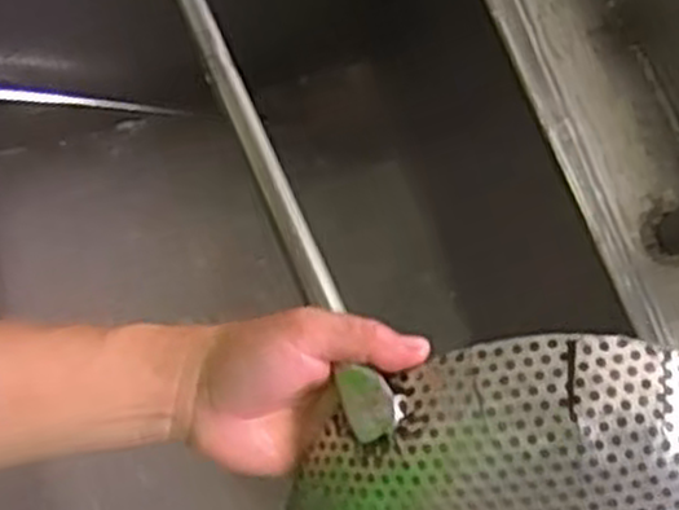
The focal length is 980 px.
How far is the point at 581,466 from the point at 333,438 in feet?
0.404

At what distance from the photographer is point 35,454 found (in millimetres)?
461

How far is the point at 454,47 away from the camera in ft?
3.067

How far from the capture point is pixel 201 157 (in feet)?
3.444

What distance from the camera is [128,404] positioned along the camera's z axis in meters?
0.466

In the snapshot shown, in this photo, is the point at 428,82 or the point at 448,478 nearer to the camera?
the point at 448,478

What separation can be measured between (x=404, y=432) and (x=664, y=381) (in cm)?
11.7

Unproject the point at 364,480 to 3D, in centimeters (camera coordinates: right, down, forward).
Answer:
(1.1, 10.8, 46.7)

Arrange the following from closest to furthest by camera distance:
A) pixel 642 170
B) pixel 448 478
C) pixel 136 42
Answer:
1. pixel 448 478
2. pixel 642 170
3. pixel 136 42

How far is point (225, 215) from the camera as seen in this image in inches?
40.54

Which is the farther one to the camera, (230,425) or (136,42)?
(136,42)

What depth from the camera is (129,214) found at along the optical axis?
105.7 cm

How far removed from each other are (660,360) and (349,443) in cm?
14.9

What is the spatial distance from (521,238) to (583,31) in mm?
333

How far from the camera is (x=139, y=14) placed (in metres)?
0.889

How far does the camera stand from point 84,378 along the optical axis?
0.461 meters

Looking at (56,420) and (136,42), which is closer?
(56,420)

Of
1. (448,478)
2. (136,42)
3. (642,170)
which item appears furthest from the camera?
(136,42)

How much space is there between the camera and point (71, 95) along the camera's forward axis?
3.167ft

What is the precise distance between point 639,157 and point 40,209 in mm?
653

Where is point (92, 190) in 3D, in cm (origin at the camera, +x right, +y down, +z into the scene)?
(-27.3, -7.1, 106.7)

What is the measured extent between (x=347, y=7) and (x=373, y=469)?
0.557 metres

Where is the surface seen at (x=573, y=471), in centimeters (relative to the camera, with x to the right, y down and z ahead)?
(10.2, 9.5, 43.2)
